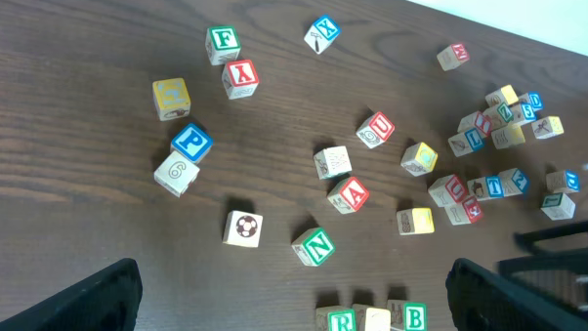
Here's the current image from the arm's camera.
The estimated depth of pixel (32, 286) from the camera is 25.7 centimeters.
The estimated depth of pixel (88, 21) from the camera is 33.0 centimeters.
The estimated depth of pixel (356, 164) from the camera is 40.6 centimeters.
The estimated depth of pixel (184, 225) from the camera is 31.2 centimeters.
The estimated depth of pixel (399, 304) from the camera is 35.3 centimeters.
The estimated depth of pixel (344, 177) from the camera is 39.4 centimeters.
